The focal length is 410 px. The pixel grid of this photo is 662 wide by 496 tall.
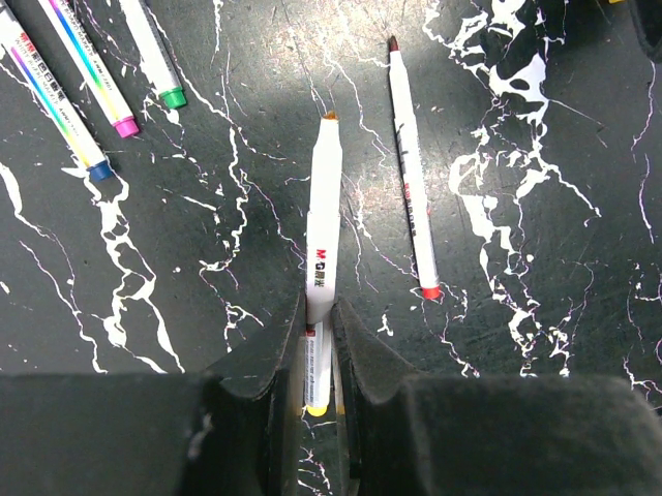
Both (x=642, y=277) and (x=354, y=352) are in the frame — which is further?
(x=642, y=277)

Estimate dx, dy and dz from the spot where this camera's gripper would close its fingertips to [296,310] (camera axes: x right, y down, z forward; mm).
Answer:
(-6, -1, -27)

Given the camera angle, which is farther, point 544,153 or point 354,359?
point 544,153

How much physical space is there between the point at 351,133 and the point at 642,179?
0.160m

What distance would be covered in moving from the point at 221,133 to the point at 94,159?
61mm

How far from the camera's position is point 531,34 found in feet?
0.616

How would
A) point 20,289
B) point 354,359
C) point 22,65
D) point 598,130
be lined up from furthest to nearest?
point 20,289
point 598,130
point 22,65
point 354,359

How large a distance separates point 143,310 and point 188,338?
3.1cm

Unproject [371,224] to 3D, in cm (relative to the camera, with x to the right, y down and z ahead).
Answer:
(2.6, -1.4, 21.9)

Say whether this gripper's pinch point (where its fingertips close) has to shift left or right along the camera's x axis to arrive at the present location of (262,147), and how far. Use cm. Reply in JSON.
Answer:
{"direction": "left", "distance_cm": 2.9}

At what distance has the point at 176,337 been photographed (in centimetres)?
24.0

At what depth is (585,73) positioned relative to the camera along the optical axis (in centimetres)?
19.5

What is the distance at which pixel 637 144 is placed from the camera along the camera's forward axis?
0.684 feet

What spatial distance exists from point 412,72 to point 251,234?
0.114 metres

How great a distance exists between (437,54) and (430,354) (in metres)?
0.170

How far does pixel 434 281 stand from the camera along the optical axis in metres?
0.223

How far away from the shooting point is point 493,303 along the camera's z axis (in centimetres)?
24.0

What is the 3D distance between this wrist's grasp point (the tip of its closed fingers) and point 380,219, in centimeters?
8.4

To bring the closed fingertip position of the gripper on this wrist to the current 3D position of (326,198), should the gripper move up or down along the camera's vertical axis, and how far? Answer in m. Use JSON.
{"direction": "up", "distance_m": 0.033}

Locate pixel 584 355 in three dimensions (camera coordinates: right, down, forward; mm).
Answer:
(167, 68, 257)

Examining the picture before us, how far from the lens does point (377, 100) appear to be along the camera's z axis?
19.6 centimetres

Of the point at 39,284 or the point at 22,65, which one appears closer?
the point at 22,65

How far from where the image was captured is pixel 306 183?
21.0 centimetres

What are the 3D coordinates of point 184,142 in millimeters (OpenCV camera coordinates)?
(-69, -54, 200)

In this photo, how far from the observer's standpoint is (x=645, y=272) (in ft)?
0.775

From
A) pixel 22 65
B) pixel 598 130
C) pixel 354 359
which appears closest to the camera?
pixel 354 359
